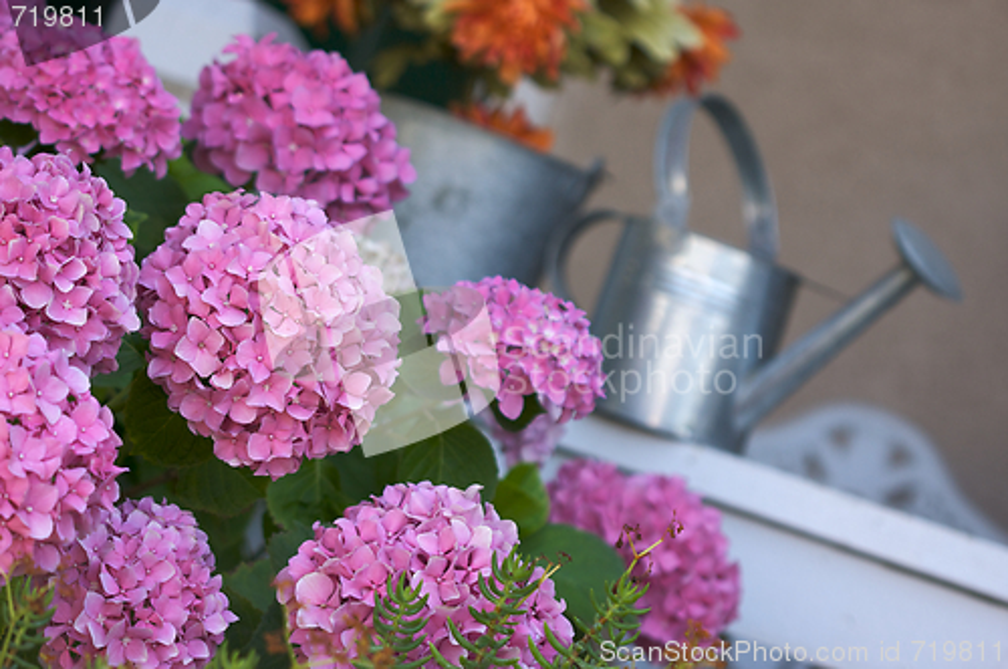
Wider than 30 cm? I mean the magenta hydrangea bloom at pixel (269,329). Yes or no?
no
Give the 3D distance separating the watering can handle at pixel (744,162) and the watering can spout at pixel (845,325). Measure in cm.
The distance is about 17 cm.
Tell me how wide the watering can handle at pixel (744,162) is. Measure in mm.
It measures about 106 mm.
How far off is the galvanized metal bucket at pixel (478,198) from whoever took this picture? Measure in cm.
About 108 cm.
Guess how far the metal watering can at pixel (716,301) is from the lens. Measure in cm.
The camera is 106 cm from the metal watering can at pixel (716,301).
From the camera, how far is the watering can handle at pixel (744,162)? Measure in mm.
The camera is 1161 mm from the watering can handle at pixel (744,162).
